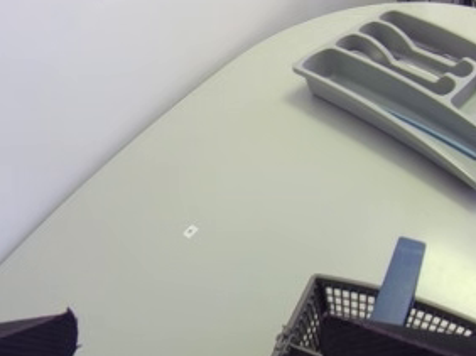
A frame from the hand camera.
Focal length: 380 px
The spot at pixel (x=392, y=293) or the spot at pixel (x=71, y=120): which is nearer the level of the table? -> The spot at pixel (x=71, y=120) is lower.
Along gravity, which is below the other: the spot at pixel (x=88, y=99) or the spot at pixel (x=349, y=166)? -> The spot at pixel (x=349, y=166) is lower.
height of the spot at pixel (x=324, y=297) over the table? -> It's 9.7 cm up.
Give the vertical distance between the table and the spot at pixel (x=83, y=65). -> It's 17.3 cm up.
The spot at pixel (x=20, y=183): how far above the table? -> It's 8.2 cm up.
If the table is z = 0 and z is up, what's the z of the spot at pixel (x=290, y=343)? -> Its height is 11.2 cm.
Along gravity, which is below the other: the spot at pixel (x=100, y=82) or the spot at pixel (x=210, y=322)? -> It's the spot at pixel (x=210, y=322).
